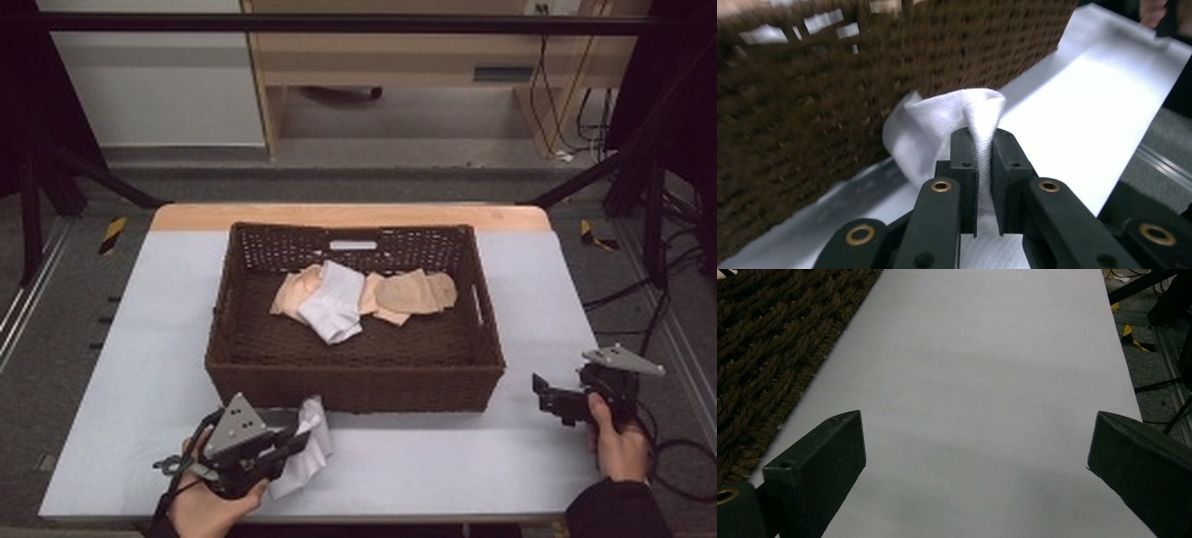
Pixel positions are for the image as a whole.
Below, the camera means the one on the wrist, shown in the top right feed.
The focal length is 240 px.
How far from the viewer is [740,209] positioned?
0.398ft

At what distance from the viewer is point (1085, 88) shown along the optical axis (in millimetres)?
287

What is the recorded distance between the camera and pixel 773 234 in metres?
0.150

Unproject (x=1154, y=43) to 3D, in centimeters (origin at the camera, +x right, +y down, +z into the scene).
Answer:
(31.5, -14.4, 38.1)

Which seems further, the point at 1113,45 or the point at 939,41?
the point at 1113,45

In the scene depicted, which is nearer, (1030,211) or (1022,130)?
(1030,211)

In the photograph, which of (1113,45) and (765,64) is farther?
(1113,45)

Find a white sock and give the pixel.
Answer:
[941, 127]

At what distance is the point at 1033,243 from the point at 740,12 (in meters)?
0.112

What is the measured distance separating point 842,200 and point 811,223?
0.075 ft

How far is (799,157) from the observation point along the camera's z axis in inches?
5.02

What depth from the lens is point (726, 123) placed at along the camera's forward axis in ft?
0.302

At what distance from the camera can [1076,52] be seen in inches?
13.19

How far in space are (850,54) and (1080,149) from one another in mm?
207

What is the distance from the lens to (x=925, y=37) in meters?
0.136

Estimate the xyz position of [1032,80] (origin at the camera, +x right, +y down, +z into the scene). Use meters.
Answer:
(0.090, -0.064, 0.284)

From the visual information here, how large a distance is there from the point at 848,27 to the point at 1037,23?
0.186 m

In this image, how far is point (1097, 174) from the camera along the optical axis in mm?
211
